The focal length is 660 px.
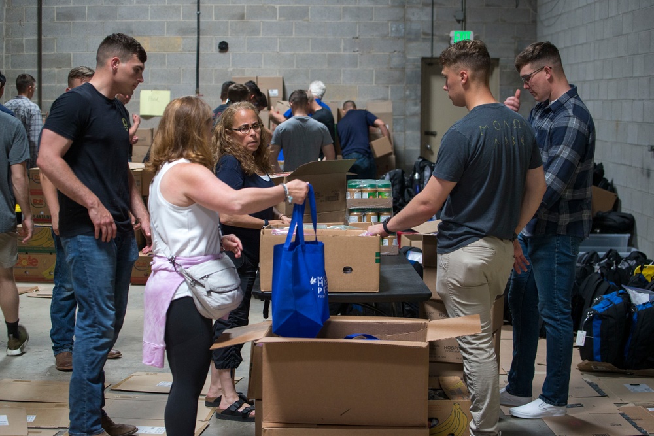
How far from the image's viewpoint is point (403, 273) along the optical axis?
2.63 m

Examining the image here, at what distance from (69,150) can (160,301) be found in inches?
29.2

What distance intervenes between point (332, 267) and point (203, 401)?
120cm

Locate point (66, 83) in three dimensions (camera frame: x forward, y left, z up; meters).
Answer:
(8.17, 3.21, 1.66)

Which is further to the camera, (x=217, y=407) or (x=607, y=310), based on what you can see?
(x=607, y=310)

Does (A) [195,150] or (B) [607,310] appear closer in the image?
(A) [195,150]

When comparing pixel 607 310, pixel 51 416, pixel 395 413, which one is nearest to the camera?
pixel 395 413

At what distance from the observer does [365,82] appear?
8.16 meters

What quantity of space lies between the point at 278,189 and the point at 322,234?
405 millimetres

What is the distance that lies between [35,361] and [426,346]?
2.64 metres

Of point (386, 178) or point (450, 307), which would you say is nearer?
point (450, 307)

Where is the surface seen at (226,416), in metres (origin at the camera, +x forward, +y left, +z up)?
(2.89, 0.44, -0.87)

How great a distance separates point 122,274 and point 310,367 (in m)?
1.00

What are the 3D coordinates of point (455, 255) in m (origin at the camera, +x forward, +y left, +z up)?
(2.26, -0.44, -0.13)

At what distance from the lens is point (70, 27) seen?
819 centimetres

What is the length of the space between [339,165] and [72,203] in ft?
3.93

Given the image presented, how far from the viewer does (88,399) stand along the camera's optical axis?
7.76 feet

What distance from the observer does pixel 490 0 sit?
7984 millimetres

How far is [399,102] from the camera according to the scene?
26.9 ft

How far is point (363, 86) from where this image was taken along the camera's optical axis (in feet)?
26.8

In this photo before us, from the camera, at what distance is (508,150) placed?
2.20 meters

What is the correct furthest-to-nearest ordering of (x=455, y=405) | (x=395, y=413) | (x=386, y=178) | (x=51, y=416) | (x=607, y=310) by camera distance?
(x=386, y=178) > (x=607, y=310) > (x=51, y=416) > (x=455, y=405) > (x=395, y=413)

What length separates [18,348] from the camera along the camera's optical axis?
12.2 feet
